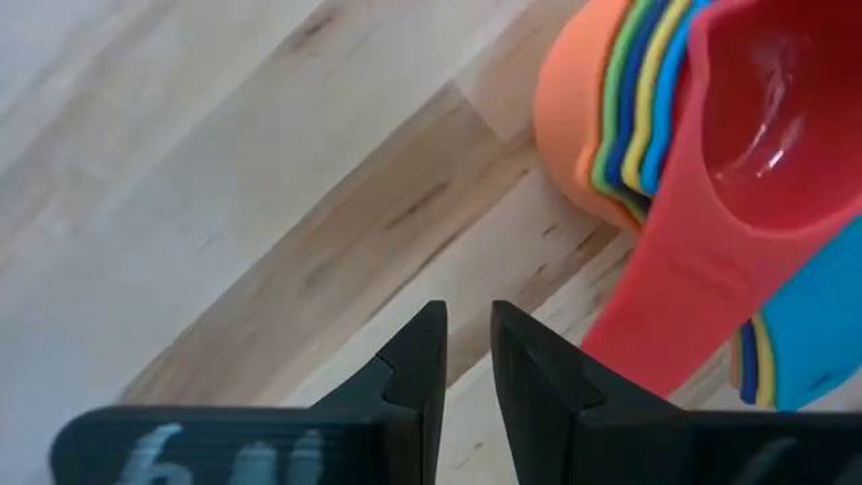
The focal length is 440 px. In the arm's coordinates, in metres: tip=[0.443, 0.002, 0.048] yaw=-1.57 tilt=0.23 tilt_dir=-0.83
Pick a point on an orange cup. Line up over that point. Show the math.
Orange cup: at (579, 109)
Going straight down, the gripper lands at: (436, 268)
Error right in the picture ≈ 0.029 m
Error up in the picture ≈ 0.052 m
Picture right, in the arm's axes = (cos(yaw), sin(yaw)) = (cos(-1.57), sin(-1.57)) = (0.001, -1.000)
Picture up, in the arm's axes = (-sin(yaw), cos(yaw)) = (1.000, 0.001)
Move = error right × picture right + error up × picture up = 0.029 × (0.001, -1.000) + 0.052 × (1.000, 0.001) = (0.052, -0.029) m
Goal = tip + move = (0.443, 0.002) + (0.052, -0.029) = (0.495, -0.027) m
Length of the move = √(0.052² + (-0.029)²) = 0.060 m
Lined up before the move (within 0.02 m)? 0.060 ≥ 0.02, so no
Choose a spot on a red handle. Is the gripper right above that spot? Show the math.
Red handle: at (661, 310)
Going straight down, the gripper lands at: (436, 268)
Error right in the picture ≈ 0.049 m
Error up in the picture ≈ 0.001 m
Picture right, in the arm's axes = (cos(yaw), sin(yaw)) = (cos(-1.57), sin(-1.57)) = (0.001, -1.000)
Picture up, in the arm's axes = (-sin(yaw), cos(yaw)) = (1.000, 0.001)
Move = error right × picture right + error up × picture up = 0.049 × (0.001, -1.000) + 0.001 × (1.000, 0.001) = (0.001, -0.049) m
Goal = tip + move = (0.443, 0.002) + (0.001, -0.049) = (0.444, -0.047) m
Length of the move = √(0.001² + (-0.049)²) = 0.049 m
Lined up (within 0.02 m)? 0.049 ≥ 0.02, so no
